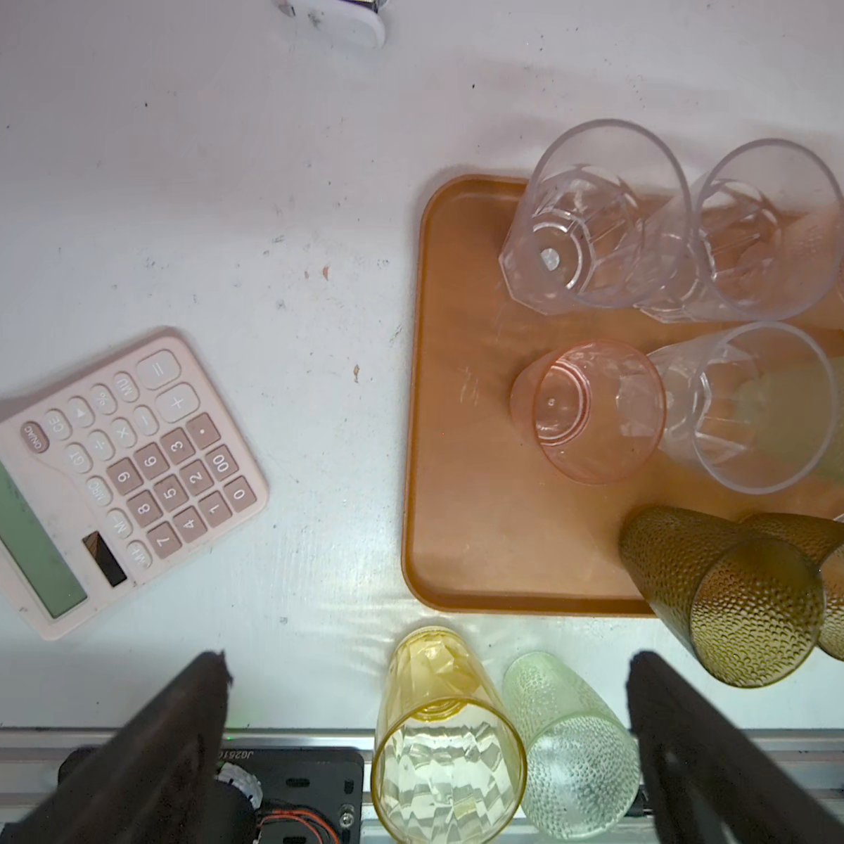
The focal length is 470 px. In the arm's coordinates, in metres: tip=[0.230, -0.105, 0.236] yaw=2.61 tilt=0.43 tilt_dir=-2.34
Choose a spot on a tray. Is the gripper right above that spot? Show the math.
Tray: pixel (464, 513)
Where the gripper would land: (384, 477)
Error right in the image: about 0.055 m
Error up in the image: about -0.024 m
Image right, in the arm's axes = (cos(yaw), sin(yaw)) = (cos(2.61), sin(2.61)) = (-0.862, 0.507)
Image up, in the arm's axes = (-sin(yaw), cos(yaw)) = (-0.507, -0.862)
Move = error right * image right + error up * image up = 0.055 * (-0.862, 0.507) + (-0.024) * (-0.507, -0.862) = (-0.035, 0.049) m
Target = tip + move = (0.230, -0.105) + (-0.035, 0.049) = (0.195, -0.056) m
Distance to move = sqrt((-0.035)^2 + 0.049^2) = 0.060 m
Lined up (within 0.02 m)? 0.060 >= 0.02, so no
